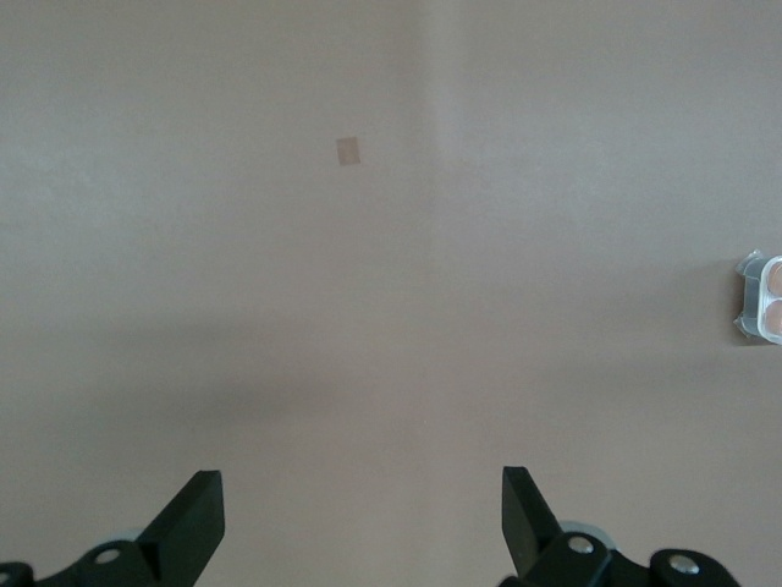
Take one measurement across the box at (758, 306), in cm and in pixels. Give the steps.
Real size ≈ 10.6 cm
Edge pixels: (758, 251), (758, 339)
Apparent size = 339 - 251 = 88 px
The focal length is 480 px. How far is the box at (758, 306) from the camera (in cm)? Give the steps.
Distance = focal length · real size / apparent size = 480 · 10.6 / 88 = 57.8 cm
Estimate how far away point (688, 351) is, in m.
0.58
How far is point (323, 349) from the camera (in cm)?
55.8
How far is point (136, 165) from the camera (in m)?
0.52
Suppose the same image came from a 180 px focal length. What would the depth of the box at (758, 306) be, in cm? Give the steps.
Distance = focal length · real size / apparent size = 180 · 10.6 / 88 = 21.7 cm
